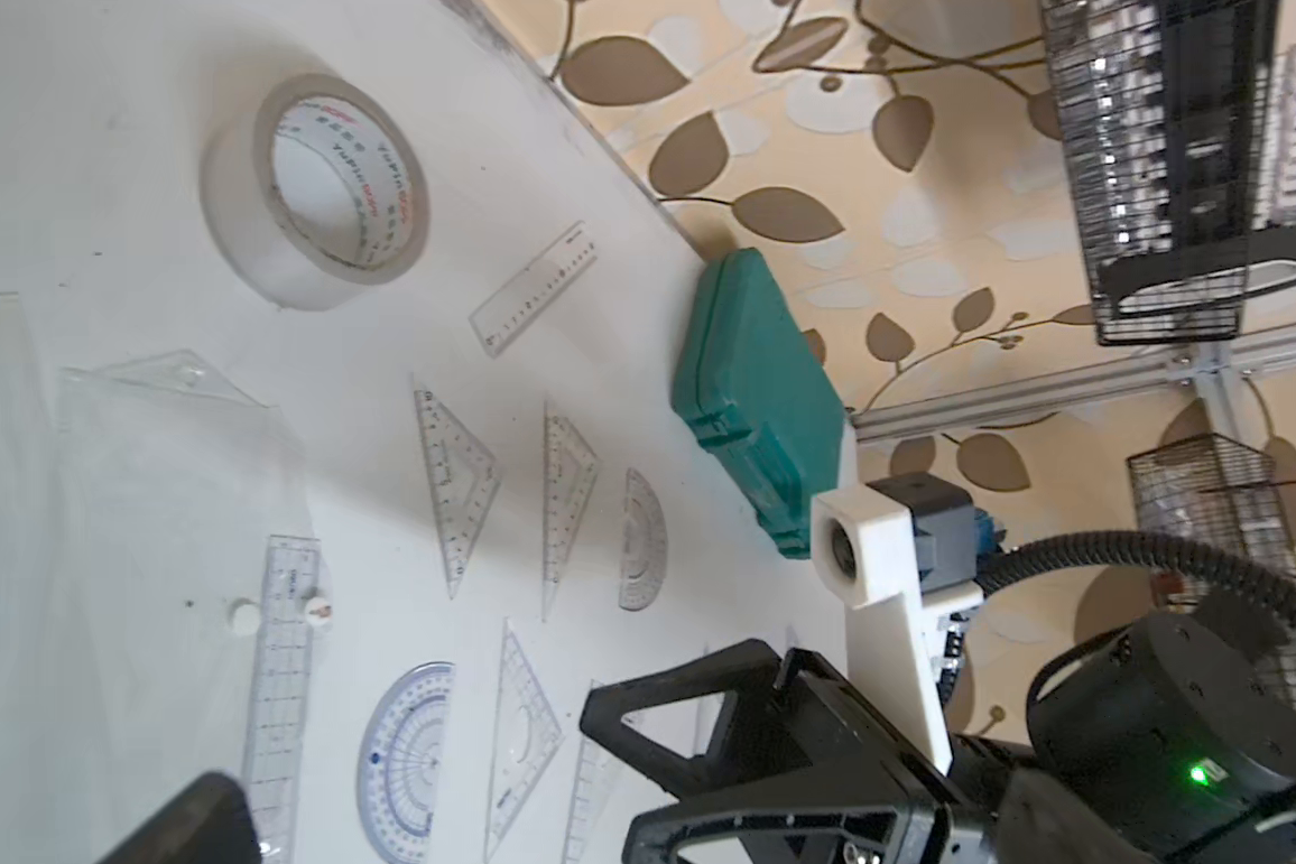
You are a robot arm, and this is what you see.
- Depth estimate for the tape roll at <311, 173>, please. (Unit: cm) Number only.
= 39.4
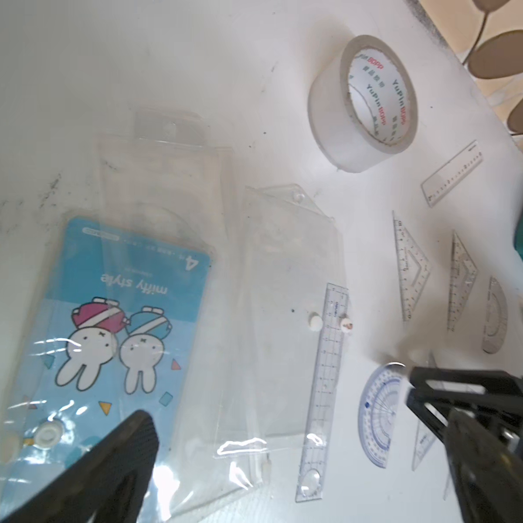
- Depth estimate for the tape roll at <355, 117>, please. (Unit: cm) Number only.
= 23.1
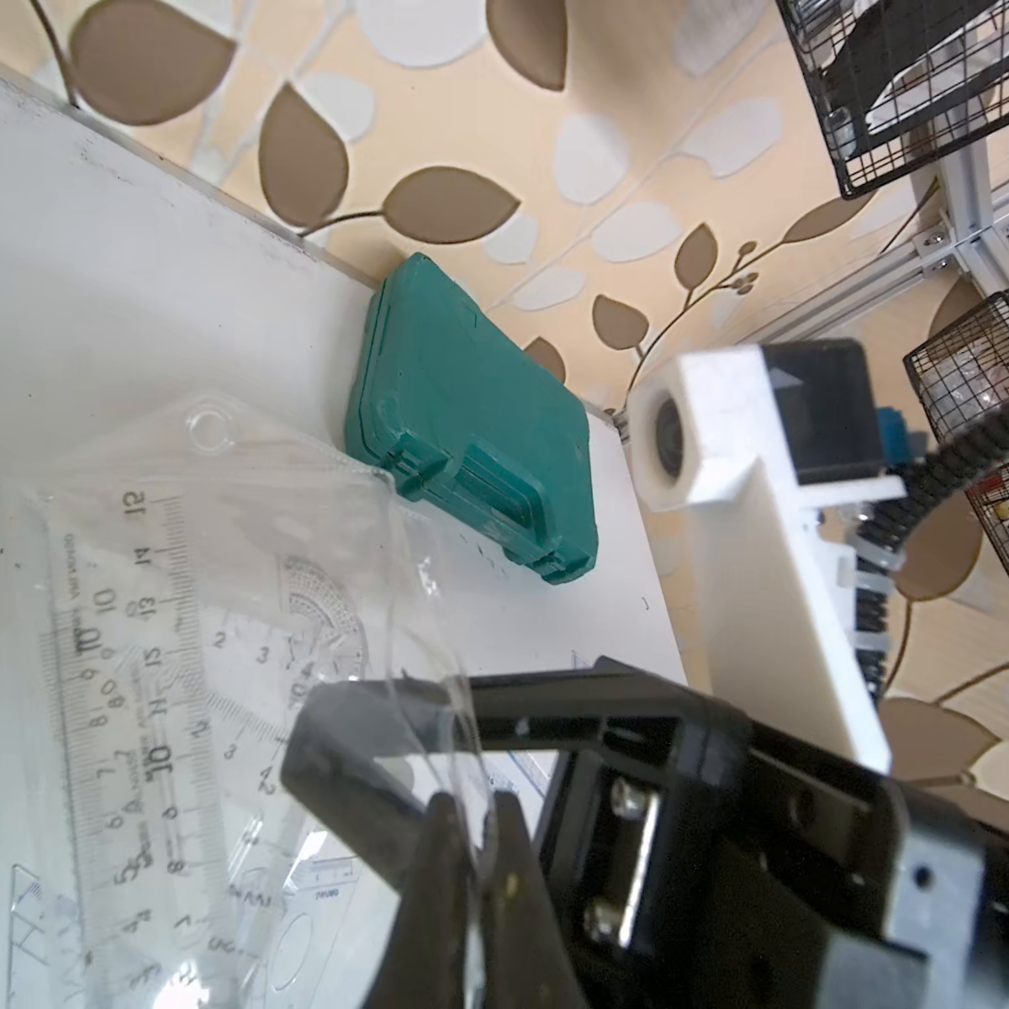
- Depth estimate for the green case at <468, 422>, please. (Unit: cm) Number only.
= 42.4
